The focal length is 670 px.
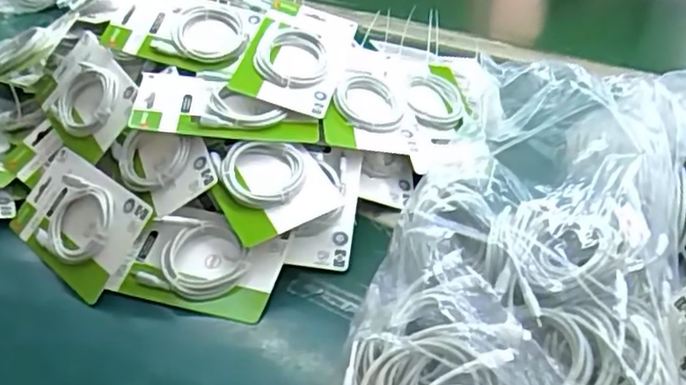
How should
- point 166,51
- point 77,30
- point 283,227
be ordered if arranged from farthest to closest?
point 77,30
point 166,51
point 283,227

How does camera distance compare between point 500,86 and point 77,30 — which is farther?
point 77,30

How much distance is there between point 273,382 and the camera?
1.691ft

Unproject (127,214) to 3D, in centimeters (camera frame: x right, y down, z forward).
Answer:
(-19.9, 2.0, 61.9)

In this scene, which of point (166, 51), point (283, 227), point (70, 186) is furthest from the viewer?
point (166, 51)

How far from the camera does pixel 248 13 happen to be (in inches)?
30.49

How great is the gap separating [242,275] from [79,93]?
0.31m

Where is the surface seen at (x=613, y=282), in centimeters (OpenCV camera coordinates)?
(19.4, 6.5, 48.0)

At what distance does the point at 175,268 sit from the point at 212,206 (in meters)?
0.07

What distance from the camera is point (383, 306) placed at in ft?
1.69

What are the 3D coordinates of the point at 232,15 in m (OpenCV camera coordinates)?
(-0.124, -0.200, 0.756)

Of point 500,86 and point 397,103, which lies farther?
point 397,103

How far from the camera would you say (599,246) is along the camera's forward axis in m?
0.50

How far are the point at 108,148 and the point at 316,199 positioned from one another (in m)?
0.23

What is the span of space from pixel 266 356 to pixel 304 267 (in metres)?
0.10

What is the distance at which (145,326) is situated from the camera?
1.883 feet

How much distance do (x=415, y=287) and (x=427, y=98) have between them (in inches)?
12.87

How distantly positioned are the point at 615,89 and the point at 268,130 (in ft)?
1.06

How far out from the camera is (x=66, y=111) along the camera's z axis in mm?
726

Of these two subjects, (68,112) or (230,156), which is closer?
(230,156)

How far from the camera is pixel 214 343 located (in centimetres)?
55.1

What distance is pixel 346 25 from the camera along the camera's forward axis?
0.79m

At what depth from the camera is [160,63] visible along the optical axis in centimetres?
74.0
